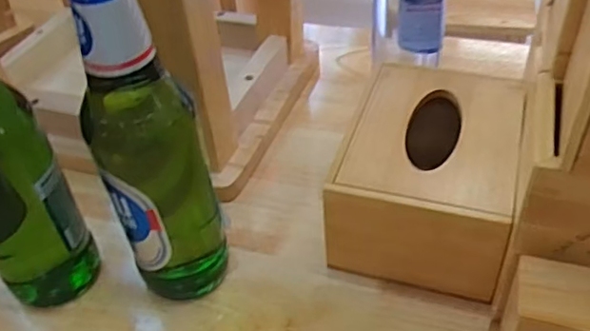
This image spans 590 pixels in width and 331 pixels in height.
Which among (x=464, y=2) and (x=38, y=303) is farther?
(x=464, y=2)

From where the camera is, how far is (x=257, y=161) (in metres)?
0.51

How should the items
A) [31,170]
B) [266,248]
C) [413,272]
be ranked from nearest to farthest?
1. [31,170]
2. [413,272]
3. [266,248]

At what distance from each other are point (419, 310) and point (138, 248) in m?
0.20

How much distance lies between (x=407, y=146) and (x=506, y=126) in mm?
73

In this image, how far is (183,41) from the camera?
0.40 m

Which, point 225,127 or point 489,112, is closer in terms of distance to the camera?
point 489,112

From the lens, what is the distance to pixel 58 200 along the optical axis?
37.9 cm

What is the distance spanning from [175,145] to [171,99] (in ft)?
0.09

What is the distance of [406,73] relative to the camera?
46.7 cm

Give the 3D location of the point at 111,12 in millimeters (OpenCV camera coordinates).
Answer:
(-92, -77, 286)

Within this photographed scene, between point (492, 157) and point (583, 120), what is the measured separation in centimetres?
12.6

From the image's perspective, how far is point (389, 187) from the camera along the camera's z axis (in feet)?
1.21

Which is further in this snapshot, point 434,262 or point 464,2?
point 464,2

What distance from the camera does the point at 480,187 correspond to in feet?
1.20

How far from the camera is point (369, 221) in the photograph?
38.5cm

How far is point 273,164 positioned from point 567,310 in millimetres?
292

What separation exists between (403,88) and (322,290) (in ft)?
0.56

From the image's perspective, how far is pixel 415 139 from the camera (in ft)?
1.33

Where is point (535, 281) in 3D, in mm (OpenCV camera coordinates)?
(131, 63, 309)

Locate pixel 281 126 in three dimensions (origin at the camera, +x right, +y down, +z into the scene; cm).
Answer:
(-1.4, -3.8, 55.8)

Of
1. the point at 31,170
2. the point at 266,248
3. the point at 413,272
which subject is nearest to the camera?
the point at 31,170

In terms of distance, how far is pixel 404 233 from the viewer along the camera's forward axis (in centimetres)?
38.5
